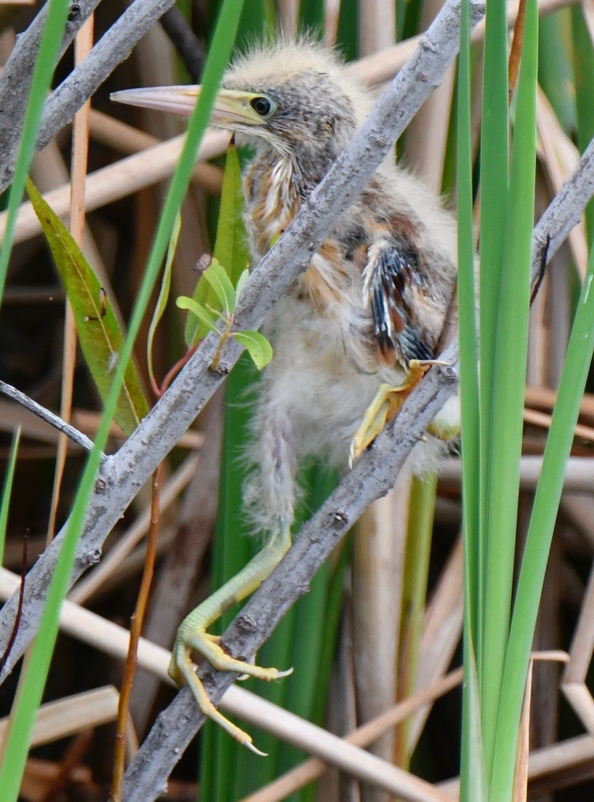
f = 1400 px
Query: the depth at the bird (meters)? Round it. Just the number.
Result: 0.35
